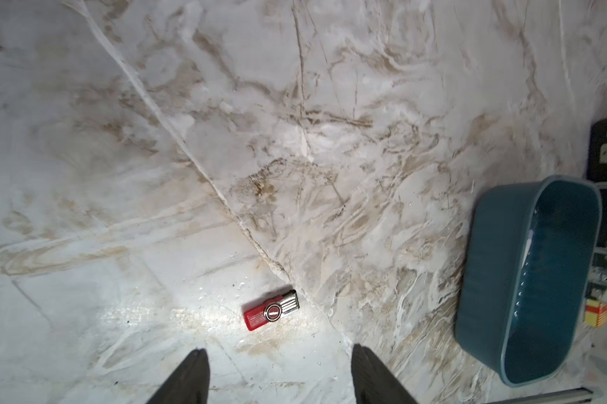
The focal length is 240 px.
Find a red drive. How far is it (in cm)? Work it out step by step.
Location: (279, 305)
Edge pixels: (244, 321), (297, 299)
Apparent size = √((297 − 244)² + (321 − 299)²) = 57 px
Actual size ≈ 5.3 cm
Depth = focal length × actual size ÷ apparent size = 240 × 5.3 ÷ 57 = 22.3 cm
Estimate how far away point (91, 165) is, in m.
0.176
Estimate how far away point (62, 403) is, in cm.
18.8
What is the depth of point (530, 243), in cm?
37.2
